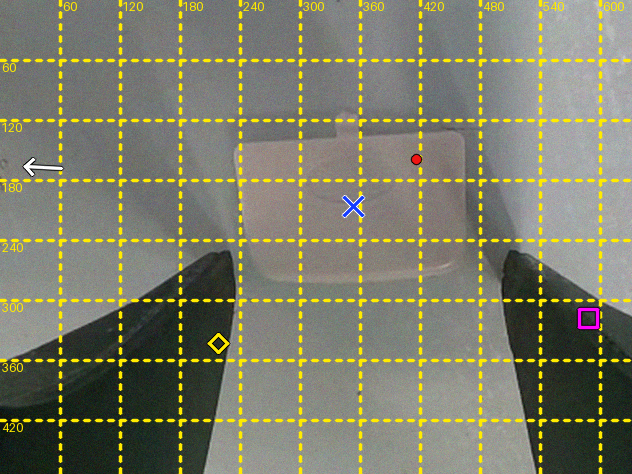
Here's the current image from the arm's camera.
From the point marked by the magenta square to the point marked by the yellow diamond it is 8 centimetres.
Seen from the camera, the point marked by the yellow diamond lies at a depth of 14 centimetres.
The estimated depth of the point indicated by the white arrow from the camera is 15 centimetres.
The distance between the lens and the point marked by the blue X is 14 centimetres.
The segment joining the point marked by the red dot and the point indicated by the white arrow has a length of 9 centimetres.
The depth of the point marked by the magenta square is 10 centimetres.
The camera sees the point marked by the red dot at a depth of 13 centimetres.
